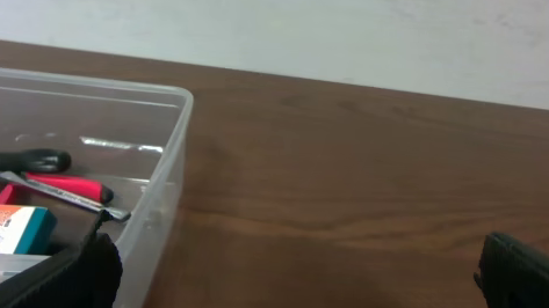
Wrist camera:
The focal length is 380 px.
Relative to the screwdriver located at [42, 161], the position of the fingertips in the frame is lower.
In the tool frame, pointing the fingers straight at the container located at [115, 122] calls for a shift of 16.0 cm to the left and 6.1 cm down.
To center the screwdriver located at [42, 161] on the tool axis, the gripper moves 22.0 cm to the left and 9.0 cm down.
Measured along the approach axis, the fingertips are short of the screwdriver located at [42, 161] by 20.7 cm.
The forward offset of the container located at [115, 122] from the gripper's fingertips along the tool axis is 22.8 cm.
